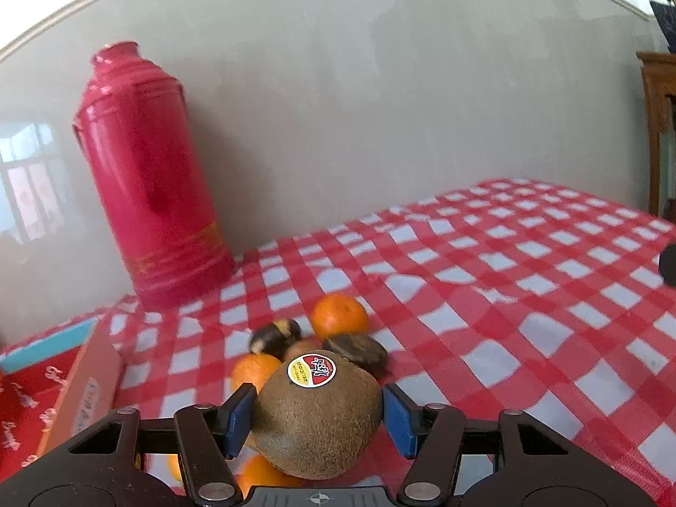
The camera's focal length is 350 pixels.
- estimated width of the kiwi: 4.6 centimeters
